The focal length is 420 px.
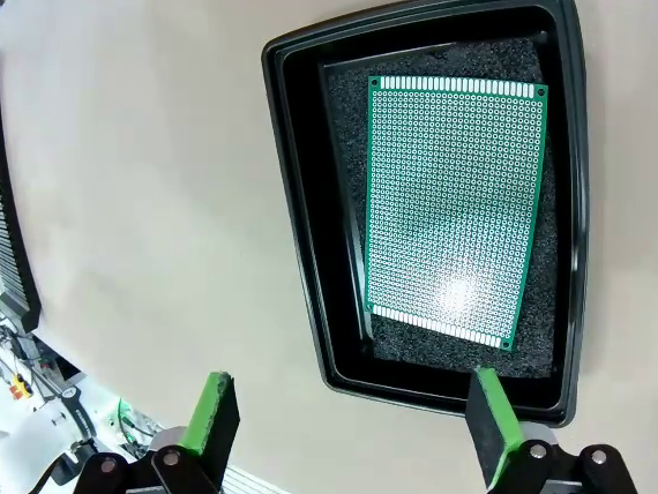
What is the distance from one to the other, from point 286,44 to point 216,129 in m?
0.096

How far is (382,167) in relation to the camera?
19.1 cm

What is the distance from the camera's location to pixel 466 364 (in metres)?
0.197

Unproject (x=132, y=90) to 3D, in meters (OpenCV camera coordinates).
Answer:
(-0.156, -0.125, 0.288)

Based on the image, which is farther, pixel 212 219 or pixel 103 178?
pixel 103 178

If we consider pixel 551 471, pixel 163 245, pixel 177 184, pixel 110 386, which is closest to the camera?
pixel 551 471

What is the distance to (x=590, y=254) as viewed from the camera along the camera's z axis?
160 millimetres

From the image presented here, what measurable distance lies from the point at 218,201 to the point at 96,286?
259mm

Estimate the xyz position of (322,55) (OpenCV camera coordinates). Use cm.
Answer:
(-0.3, -9.2, 18.6)

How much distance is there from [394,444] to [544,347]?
0.137m

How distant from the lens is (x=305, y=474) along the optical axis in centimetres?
32.9

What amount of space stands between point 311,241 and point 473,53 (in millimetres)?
116

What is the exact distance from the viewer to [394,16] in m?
0.148

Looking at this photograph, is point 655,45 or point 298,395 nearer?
point 655,45

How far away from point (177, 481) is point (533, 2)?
18.4 centimetres

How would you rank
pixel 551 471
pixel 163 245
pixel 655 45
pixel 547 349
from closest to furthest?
pixel 551 471 → pixel 655 45 → pixel 547 349 → pixel 163 245

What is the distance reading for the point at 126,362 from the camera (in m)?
0.450

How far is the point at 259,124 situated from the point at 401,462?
24.3 cm

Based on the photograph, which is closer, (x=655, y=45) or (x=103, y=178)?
(x=655, y=45)

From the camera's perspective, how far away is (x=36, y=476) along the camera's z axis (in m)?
0.611

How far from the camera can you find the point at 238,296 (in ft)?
0.960

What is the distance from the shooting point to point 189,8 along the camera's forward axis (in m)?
0.234

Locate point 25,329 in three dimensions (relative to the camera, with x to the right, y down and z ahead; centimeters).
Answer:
(-51.9, 13.4, 56.6)
